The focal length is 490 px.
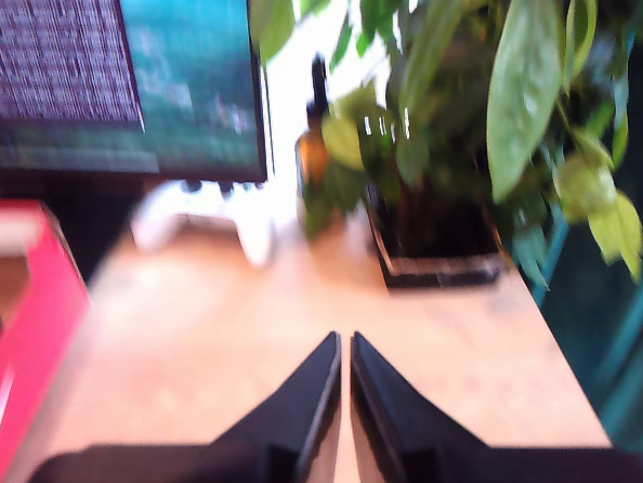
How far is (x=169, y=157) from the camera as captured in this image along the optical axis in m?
0.450

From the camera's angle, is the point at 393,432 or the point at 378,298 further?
the point at 378,298

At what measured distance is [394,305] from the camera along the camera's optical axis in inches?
19.56

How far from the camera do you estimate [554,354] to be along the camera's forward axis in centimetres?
44.9

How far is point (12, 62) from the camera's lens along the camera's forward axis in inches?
16.00

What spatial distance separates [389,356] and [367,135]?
20.0 cm

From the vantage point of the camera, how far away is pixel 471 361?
44.4cm

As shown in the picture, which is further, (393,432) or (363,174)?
(363,174)

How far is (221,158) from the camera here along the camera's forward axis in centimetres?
44.8

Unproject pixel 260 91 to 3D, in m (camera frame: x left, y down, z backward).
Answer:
(0.051, -0.125, -0.410)

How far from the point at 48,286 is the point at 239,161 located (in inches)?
7.58

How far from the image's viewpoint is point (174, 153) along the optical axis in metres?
0.447

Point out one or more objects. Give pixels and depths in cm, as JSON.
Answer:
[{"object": "plant", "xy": [493, 111], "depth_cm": 30.7}]

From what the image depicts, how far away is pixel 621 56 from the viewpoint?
0.363 m

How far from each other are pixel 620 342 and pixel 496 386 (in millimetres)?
408

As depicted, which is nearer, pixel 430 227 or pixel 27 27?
pixel 27 27

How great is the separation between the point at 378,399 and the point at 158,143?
1.310ft

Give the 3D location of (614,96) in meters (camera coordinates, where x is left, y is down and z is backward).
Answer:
(-0.227, -0.113, -0.378)
